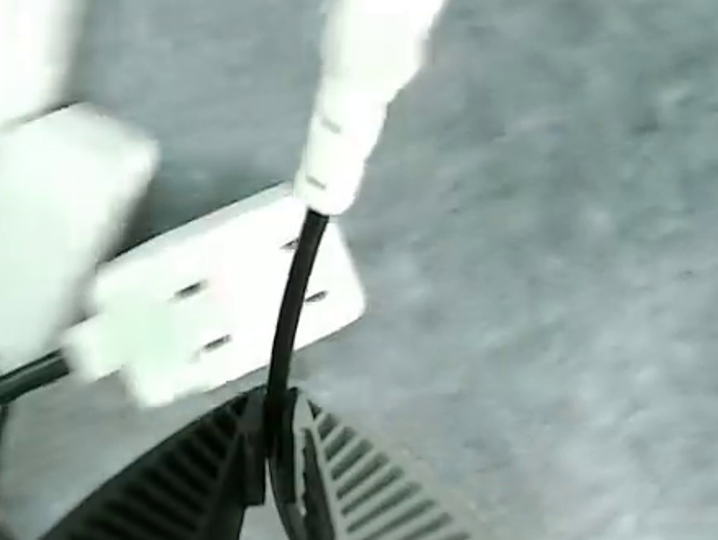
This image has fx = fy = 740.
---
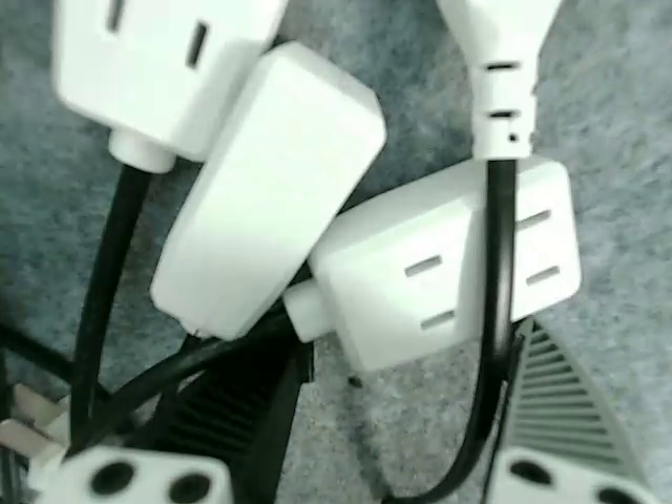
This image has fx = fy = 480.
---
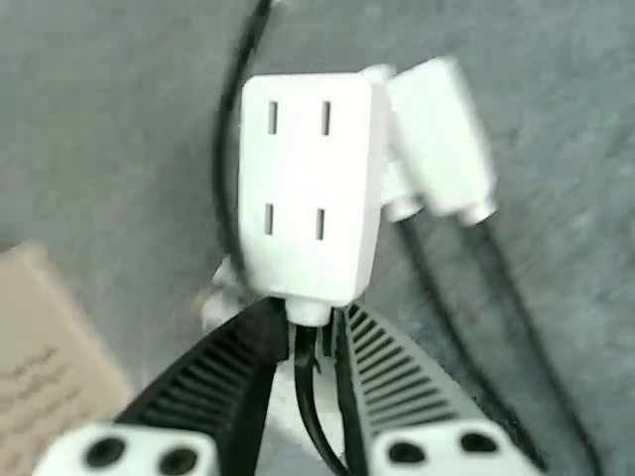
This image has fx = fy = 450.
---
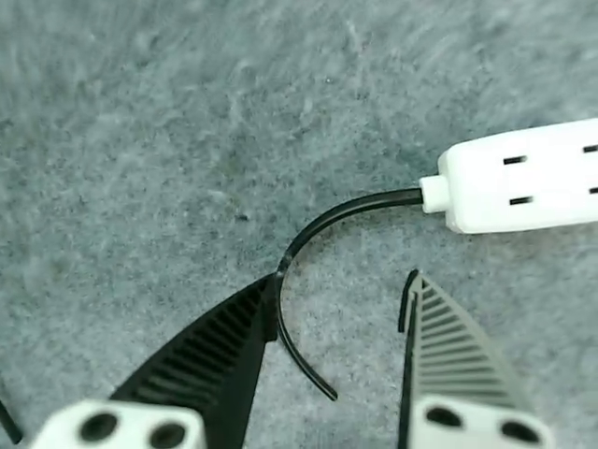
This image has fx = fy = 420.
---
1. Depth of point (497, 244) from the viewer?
14.9 cm
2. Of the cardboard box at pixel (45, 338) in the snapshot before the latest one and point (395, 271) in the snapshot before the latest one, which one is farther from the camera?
The cardboard box at pixel (45, 338) in the snapshot before the latest one
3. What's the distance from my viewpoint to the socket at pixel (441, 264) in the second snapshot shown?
9.5 cm
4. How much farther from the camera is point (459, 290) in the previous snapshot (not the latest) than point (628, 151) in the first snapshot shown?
3.1 cm
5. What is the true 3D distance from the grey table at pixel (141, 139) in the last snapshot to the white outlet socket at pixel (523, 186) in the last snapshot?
12.2 cm
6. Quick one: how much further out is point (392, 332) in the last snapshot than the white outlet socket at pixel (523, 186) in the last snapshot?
4.4 cm
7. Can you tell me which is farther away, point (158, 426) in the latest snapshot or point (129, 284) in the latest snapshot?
Point (129, 284) in the latest snapshot
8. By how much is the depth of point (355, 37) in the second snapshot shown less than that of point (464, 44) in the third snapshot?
7.8 cm
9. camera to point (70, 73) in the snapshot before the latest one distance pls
26.1 cm
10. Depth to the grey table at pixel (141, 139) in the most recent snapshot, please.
14.7 cm
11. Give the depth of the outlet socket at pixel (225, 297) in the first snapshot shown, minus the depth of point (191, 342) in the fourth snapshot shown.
4.2 cm
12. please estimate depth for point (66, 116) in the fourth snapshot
14.8 cm
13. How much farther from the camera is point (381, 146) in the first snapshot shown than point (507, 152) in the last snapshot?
3.8 cm
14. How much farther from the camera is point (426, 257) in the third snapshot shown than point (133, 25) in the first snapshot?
4.7 cm
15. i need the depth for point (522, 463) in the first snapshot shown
18.4 cm
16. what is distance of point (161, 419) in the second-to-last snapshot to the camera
8.3 cm
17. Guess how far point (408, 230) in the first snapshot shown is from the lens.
16.3 cm
